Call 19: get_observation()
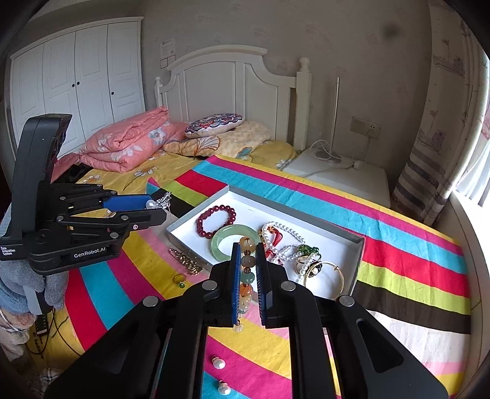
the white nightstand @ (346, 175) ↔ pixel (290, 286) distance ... 88 cm
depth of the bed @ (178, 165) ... 97 cm
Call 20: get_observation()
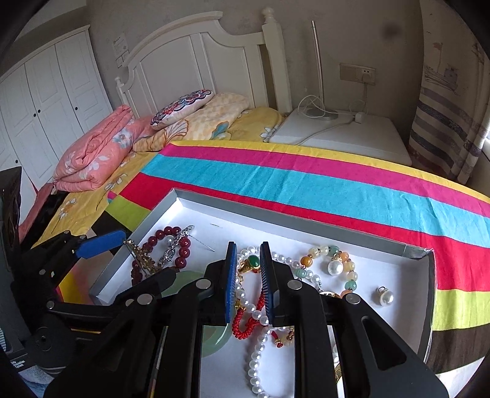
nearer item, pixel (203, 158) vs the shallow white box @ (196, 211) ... the shallow white box @ (196, 211)
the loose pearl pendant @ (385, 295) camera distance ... 11 cm
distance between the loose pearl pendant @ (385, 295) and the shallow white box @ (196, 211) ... 22 cm
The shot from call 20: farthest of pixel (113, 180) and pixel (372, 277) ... pixel (113, 180)
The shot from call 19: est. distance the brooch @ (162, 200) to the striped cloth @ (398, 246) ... 42 cm
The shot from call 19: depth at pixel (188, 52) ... 121 cm
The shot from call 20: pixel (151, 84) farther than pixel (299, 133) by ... 47 cm
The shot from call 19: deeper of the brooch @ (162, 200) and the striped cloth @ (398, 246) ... the striped cloth
